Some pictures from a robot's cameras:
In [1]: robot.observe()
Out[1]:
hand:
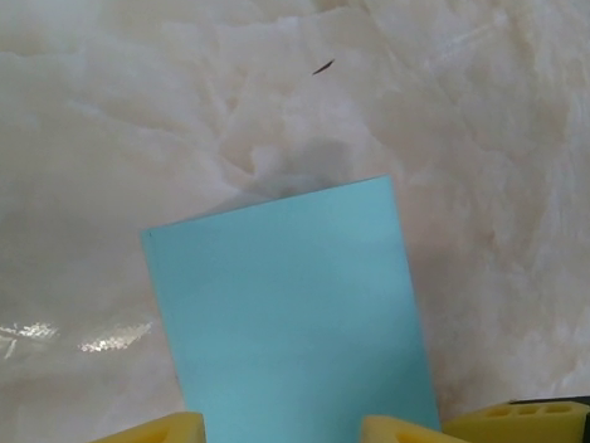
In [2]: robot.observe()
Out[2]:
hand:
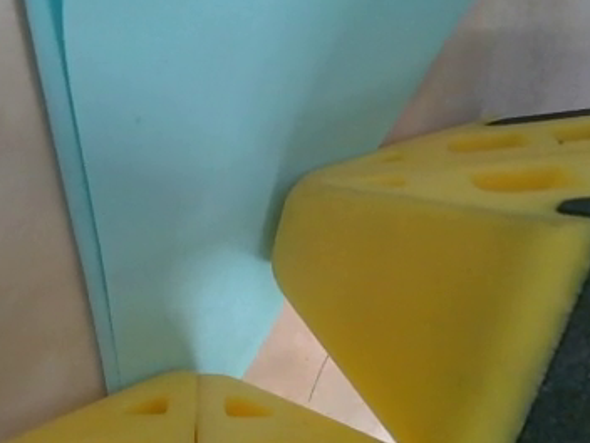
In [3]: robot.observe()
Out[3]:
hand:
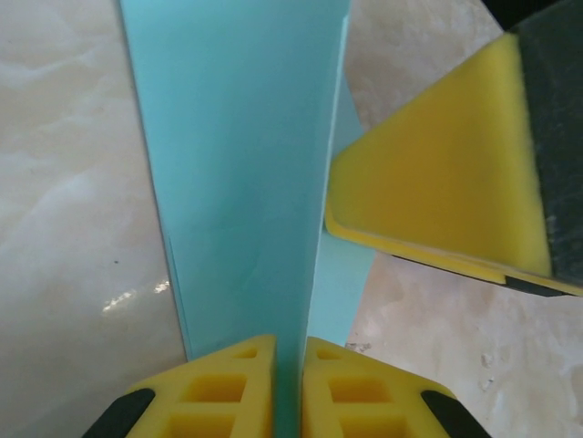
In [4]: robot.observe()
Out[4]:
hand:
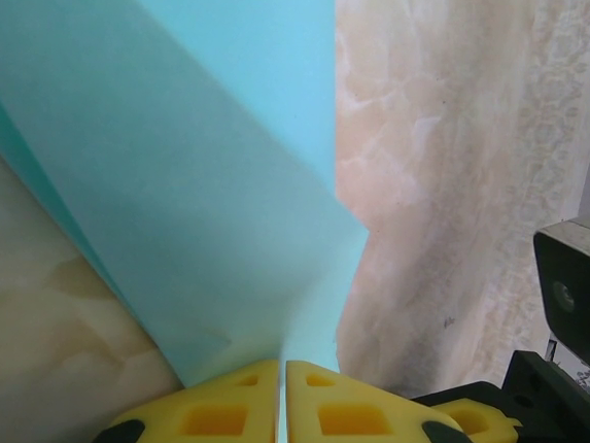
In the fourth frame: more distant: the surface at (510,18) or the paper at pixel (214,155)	surface at (510,18)
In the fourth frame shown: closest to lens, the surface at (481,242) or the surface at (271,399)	surface at (271,399)
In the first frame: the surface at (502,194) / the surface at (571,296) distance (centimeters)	10.0
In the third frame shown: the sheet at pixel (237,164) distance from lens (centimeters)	11.4
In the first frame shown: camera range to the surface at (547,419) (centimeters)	17.4
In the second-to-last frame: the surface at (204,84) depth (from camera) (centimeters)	11.5
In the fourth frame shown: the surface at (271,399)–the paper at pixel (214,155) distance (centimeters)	4.6
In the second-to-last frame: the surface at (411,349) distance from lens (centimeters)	13.7
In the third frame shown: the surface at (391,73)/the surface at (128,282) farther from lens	surface at (391,73)
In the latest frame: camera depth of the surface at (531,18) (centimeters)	20.7
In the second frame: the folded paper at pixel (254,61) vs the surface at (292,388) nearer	folded paper at pixel (254,61)
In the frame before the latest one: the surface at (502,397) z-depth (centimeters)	16.2
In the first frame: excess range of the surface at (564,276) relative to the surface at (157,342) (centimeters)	17.6
